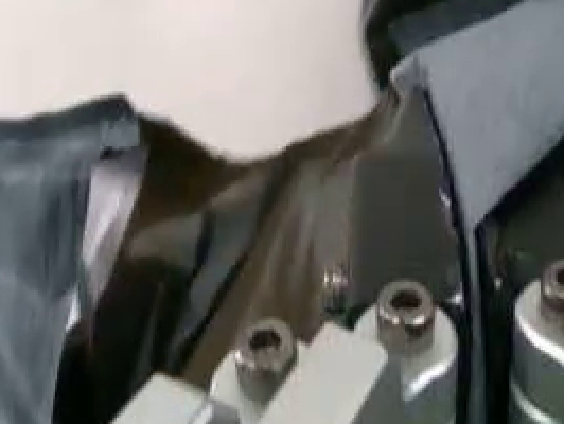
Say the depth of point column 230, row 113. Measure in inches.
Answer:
About 20 in
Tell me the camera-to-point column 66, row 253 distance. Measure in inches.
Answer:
About 8 in
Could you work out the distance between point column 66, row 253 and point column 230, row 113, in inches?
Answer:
About 13 in
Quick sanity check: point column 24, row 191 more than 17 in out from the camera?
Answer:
No
